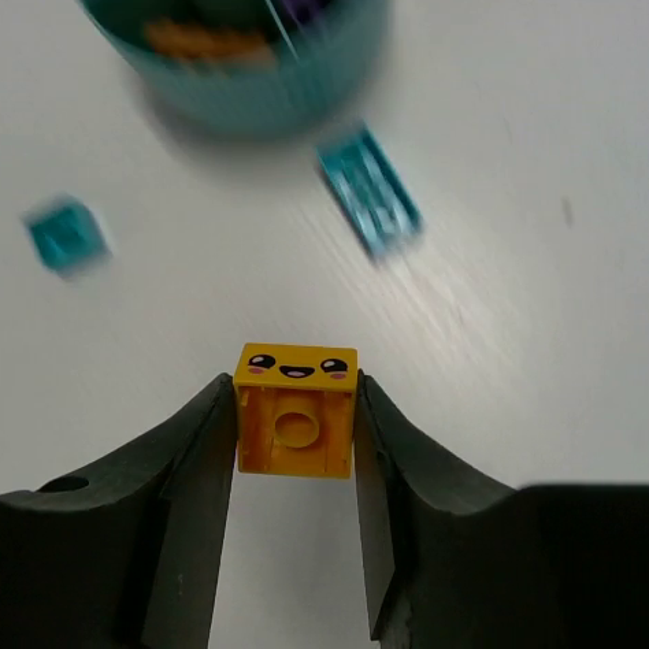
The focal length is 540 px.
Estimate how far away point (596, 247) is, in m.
0.29
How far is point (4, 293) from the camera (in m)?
0.33
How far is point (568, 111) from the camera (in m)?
0.29
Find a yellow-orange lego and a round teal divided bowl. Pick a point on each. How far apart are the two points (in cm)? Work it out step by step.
Yellow-orange lego: pixel (296, 389), depth ≈ 13.4 cm
Round teal divided bowl: pixel (251, 102), depth ≈ 25.4 cm
Offset across the image ≈ 12.6 cm
Depth offset = 25.4 - 13.4 = 12.0 cm
Total distance = sqrt(offset across the image^2 + depth offset^2) = sqrt(12.6^2 + 12.0^2) = 17.4 cm
